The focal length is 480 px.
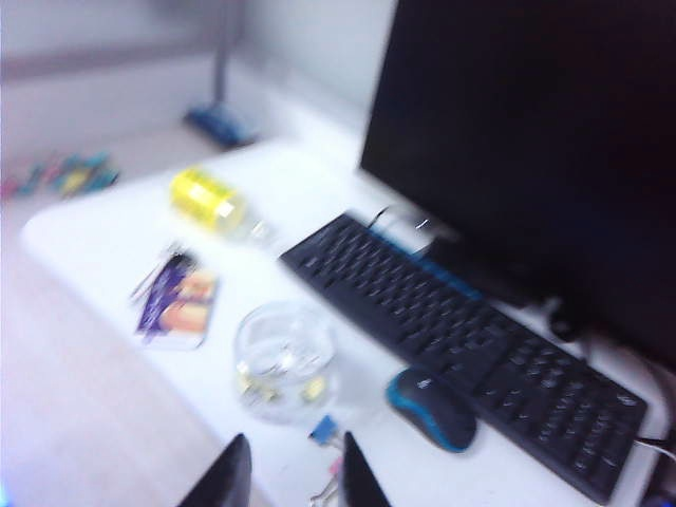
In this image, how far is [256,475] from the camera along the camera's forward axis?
42.3cm

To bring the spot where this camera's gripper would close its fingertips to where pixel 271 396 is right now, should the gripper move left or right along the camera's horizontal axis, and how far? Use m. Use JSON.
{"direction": "left", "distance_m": 0.063}

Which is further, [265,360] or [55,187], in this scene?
[55,187]

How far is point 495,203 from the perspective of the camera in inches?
22.17

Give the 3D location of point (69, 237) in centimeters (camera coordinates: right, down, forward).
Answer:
(-34.4, -1.9, 60.5)

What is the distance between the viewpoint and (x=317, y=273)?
0.606 metres

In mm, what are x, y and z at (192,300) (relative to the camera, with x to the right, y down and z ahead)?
(-174, 56, 553)

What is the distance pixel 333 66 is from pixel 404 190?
297mm

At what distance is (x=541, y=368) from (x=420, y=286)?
16.4 cm

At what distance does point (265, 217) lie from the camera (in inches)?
27.92

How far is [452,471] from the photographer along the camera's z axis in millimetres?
456

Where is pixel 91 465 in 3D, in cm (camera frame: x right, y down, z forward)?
(-24.1, 20.4, 46.0)

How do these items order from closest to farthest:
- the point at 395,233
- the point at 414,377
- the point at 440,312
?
the point at 414,377 < the point at 440,312 < the point at 395,233

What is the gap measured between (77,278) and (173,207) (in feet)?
0.566

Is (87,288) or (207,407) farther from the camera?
(87,288)

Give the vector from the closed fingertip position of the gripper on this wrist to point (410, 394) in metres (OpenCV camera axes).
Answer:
(0.074, 0.104, 0.380)

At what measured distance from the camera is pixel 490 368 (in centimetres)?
52.9

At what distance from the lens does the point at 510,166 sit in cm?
53.2

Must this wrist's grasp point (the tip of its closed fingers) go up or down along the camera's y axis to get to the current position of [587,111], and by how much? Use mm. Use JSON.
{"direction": "up", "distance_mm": 169}

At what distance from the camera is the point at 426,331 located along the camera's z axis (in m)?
0.557

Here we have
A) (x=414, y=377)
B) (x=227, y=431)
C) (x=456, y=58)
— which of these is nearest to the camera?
(x=227, y=431)

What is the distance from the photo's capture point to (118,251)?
0.601 metres

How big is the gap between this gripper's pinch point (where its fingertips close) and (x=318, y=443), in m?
0.385

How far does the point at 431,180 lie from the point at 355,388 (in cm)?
27.9

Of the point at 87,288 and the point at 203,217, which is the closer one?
the point at 87,288

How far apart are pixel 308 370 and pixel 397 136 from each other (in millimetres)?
319

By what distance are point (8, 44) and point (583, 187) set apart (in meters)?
0.791
